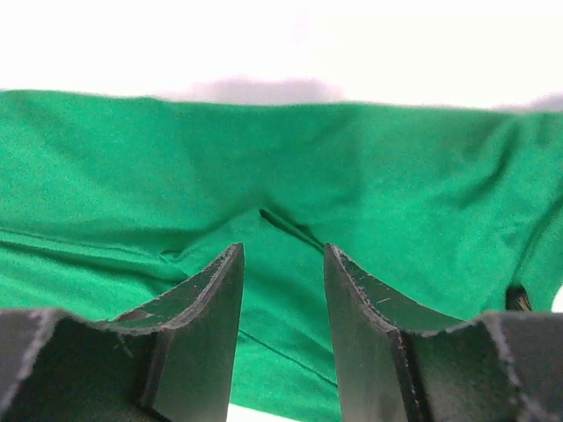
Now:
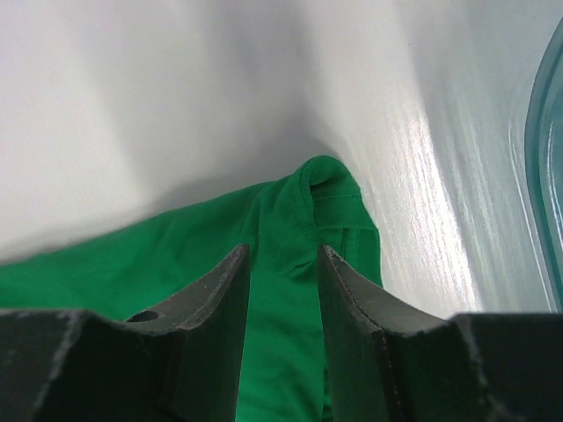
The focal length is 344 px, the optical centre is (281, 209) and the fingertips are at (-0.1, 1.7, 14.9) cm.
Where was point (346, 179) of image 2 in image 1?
out of view
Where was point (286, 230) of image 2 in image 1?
[541, 175]
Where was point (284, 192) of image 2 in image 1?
[560, 126]
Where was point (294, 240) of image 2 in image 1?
[536, 190]
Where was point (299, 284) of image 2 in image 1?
[502, 245]
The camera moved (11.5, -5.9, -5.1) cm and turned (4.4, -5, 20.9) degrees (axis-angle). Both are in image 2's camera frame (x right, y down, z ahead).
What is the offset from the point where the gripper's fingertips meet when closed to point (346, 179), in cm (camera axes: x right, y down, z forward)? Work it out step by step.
Same point in image 1: out of view, so can't triangulate
Depth ~ 19.8 cm
Right of the camera = (x - centre x) * depth / focal length = (346 - 281) * 19.8 / 344 = 3.7 cm
Down from the camera = (y - centre y) * depth / focal length = (179 - 209) * 19.8 / 344 = -1.7 cm
From the fingertips = (right, down, depth) - fingertips = (3.7, -1.7, 19.8) - (-0.1, 1.7, 14.9) = (3.8, -3.4, 4.9) cm
Between the fingers? no
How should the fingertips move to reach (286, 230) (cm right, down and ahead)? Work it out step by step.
Same point in image 1: (541, 175)
Lens distortion: small
Without the rotation = (541, 175) rotated by (-4.4, 5, -20.9) degrees = (559, 99)
Shift in x = 559 - 286 = 273 px
Pixels from centre = 559 - 281 = 278 px
Depth = (focal length * move right - pixels from centre * move ahead) / shift = (344 * 11.5 - 278 * (-5.1)) / 273 = (3956 - (-1417.8)) / 273 = 5373.8 / 273 = 19.7 cm
Right of the camera = (x - centre x) * depth / focal length = (286 - 281) * 19.7 / 344 = 0.3 cm
Down from the camera = (y - centre y) * depth / focal length = (230 - 209) * 19.7 / 344 = 1.2 cm
From the fingertips = (right, down, depth) - fingertips = (0.3, 1.2, 19.7) - (-0.1, 1.7, 14.9) = (0.4, -0.5, 4.8) cm
Between the fingers? no
